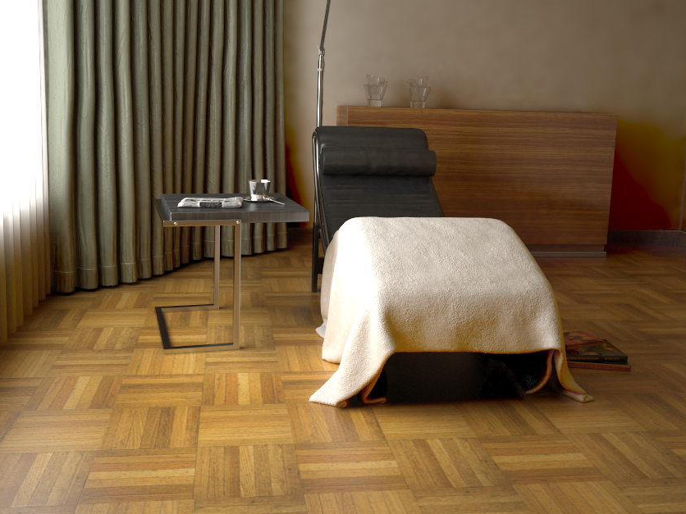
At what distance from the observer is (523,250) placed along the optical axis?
8.17 feet

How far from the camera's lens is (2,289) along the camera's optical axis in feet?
8.38

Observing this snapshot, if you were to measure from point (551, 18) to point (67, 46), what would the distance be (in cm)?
308

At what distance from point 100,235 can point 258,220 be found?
1124 mm

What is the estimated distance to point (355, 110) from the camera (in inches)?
164

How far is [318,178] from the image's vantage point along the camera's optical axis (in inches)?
140

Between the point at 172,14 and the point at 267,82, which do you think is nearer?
the point at 172,14

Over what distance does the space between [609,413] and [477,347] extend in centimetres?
46

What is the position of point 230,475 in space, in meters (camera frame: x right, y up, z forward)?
(-0.28, -0.54, 1.85)

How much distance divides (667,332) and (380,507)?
192cm

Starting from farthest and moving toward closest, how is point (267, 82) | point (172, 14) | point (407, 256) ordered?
point (267, 82)
point (172, 14)
point (407, 256)

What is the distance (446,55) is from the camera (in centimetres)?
461

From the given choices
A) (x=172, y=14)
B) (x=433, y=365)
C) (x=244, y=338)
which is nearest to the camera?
(x=433, y=365)

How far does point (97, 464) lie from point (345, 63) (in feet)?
10.6

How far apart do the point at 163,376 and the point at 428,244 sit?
994mm

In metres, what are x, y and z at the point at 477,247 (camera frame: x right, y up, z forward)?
(0.46, 0.04, 2.48)

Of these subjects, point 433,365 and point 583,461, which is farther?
point 433,365

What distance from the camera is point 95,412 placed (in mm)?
2165

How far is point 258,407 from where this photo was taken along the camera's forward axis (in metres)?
2.24

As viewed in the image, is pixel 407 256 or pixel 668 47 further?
pixel 668 47

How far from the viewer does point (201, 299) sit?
132 inches

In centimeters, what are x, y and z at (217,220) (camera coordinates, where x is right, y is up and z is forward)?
(-45, 13, 260)

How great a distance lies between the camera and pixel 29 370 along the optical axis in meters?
2.45
